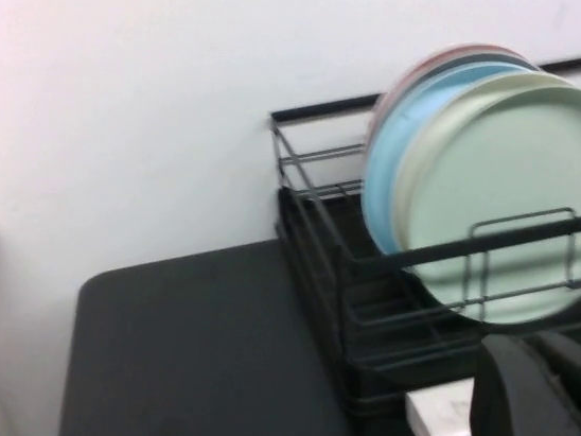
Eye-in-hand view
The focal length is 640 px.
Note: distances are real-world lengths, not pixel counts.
Estimate the distance that separates the point at (40, 74) and the point at (111, 391). A rough figure will do. Write numbers in words.

thirty-four centimetres

Need depth of the point at (40, 74) from the camera. A rough figure will do. Write numbers in words.

sixty-seven centimetres

Identify whichever of the point at (363, 68) and the point at (111, 391) lies farther from the camera.

the point at (363, 68)

what depth is the point at (569, 350) at
A rough figure will do. Write numbers in words.

ten centimetres

In the actual world, the point at (363, 68) is how far from the point at (161, 215)? A rough figure will do. Write numbers in words.

twenty-nine centimetres

From the camera, how far is the point at (439, 91)? A rough figure will do. Write numbers in words.

fifty-three centimetres

Calculate the distance from the point at (569, 350) to the point at (439, 91). A rough figure will do. Write numbers in words.

forty-five centimetres

i need the depth for the point at (525, 138)
A rough figure will do. Write numbers in words.

fifty-one centimetres

